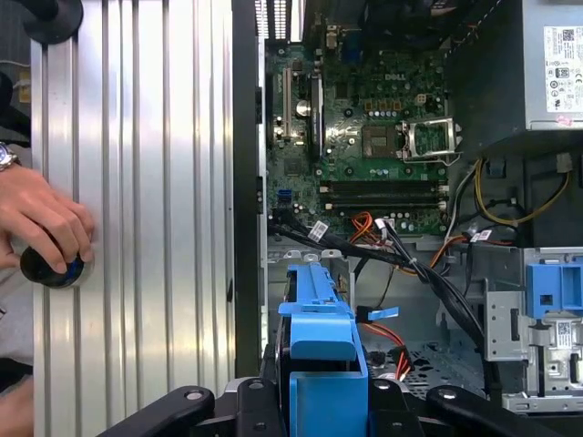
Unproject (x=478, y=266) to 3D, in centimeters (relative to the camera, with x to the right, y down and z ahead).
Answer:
(20.4, 4.7, 38.6)

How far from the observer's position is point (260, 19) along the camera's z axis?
0.410m

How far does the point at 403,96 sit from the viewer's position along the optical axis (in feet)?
1.509

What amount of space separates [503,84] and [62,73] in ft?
1.723

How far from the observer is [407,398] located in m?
0.113

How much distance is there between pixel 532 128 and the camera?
1.049 ft

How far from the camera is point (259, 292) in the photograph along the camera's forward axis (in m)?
0.299

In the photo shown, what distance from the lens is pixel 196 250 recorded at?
47.1 centimetres

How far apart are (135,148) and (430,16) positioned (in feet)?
1.254

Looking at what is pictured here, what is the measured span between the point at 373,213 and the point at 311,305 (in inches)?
12.93

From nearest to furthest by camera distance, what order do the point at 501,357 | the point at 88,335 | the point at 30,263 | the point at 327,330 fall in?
the point at 327,330, the point at 501,357, the point at 30,263, the point at 88,335

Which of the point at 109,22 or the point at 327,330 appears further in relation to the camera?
the point at 109,22

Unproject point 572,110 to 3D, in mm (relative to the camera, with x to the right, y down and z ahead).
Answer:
(254, -100, 321)

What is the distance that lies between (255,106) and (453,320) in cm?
31.8

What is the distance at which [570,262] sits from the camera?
12.16 inches

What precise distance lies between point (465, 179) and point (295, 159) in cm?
21.4

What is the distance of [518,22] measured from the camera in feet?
1.080

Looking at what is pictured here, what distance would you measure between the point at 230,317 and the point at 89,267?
0.628 feet

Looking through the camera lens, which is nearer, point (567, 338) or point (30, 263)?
point (567, 338)

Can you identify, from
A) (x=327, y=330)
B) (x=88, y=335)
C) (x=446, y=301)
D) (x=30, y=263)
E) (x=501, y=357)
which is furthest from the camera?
(x=88, y=335)

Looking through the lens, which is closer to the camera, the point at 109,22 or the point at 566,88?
the point at 566,88

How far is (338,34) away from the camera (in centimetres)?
43.2

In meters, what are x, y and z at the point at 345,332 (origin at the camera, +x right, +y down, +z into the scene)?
(0.017, 0.034, 0.111)
